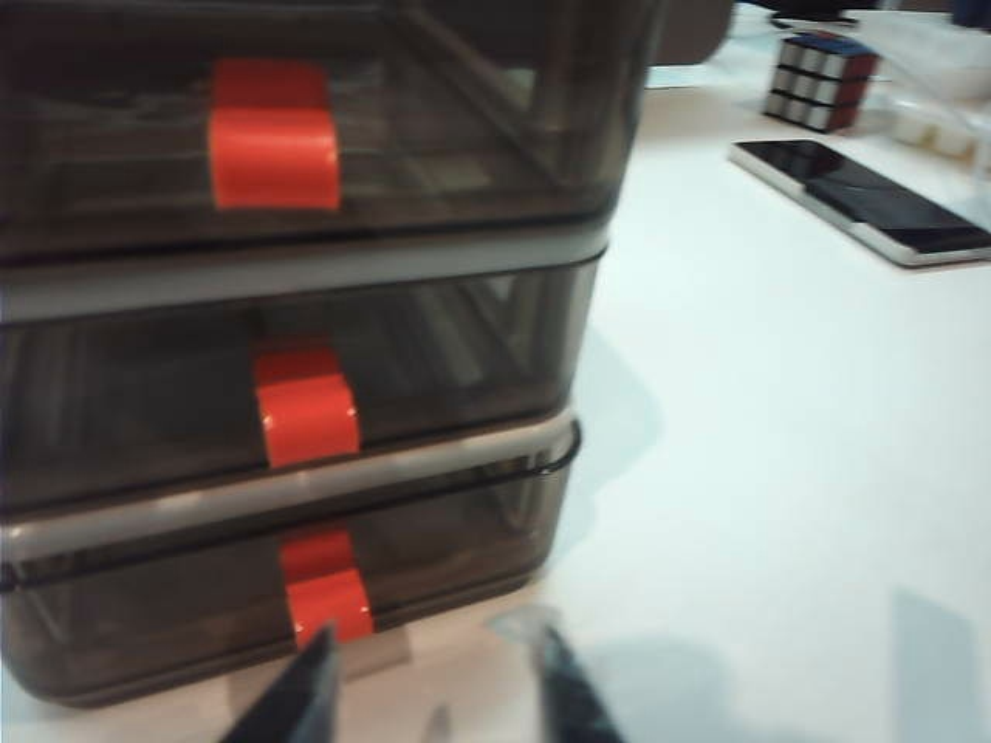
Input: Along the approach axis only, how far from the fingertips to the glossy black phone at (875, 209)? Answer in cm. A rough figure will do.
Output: 35
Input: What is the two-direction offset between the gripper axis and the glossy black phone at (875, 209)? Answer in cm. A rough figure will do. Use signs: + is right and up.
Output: (22, -4)
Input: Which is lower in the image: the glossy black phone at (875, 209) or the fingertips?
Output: the fingertips
